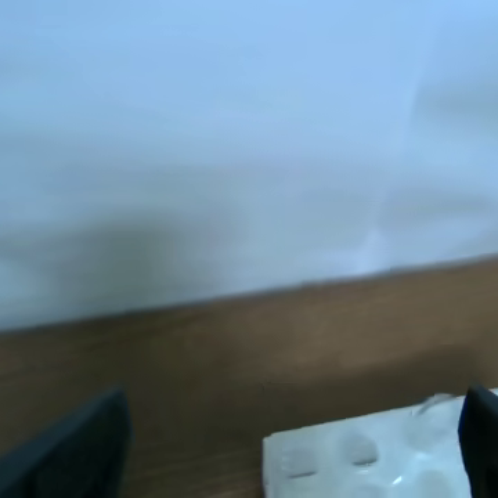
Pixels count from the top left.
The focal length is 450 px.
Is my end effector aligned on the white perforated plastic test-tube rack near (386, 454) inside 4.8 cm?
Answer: no
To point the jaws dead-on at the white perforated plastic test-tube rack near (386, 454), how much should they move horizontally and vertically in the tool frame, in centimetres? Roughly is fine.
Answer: 4 cm right, 10 cm down
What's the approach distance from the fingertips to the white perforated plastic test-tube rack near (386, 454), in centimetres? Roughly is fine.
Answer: 8 cm
